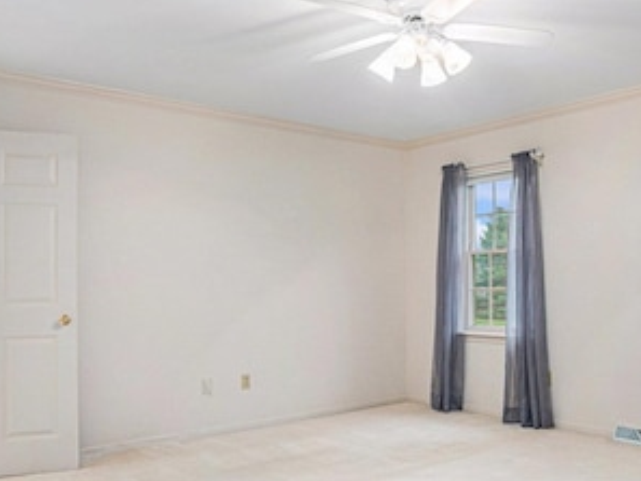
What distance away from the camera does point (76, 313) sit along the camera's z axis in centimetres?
487

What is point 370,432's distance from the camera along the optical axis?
529 centimetres

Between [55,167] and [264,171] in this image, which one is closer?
[55,167]

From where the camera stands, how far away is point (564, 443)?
4668mm

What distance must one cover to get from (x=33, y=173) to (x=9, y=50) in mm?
758

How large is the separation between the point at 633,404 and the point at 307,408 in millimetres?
2739

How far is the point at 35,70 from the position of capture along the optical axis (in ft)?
15.9

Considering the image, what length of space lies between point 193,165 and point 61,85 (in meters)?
1.02

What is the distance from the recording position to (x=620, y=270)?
189 inches

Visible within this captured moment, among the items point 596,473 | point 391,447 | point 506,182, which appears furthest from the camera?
point 506,182

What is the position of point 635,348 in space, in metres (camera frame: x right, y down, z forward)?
(2.29, 0.78, 4.65)

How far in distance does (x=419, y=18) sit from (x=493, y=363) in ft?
11.4

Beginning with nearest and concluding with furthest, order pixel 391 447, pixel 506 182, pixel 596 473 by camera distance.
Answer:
pixel 596 473 → pixel 391 447 → pixel 506 182

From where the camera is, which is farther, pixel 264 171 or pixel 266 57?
pixel 264 171

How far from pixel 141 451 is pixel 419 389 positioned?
2.65m

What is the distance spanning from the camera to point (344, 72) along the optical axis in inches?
182

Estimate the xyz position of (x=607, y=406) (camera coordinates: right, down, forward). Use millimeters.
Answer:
(2151, 1247, 4813)

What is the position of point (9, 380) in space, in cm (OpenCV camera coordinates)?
(-190, 90, 467)

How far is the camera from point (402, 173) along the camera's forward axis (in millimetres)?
6843

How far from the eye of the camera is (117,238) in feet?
17.3

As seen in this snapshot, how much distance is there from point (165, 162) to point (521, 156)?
2775 mm

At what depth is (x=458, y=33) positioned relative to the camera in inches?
130
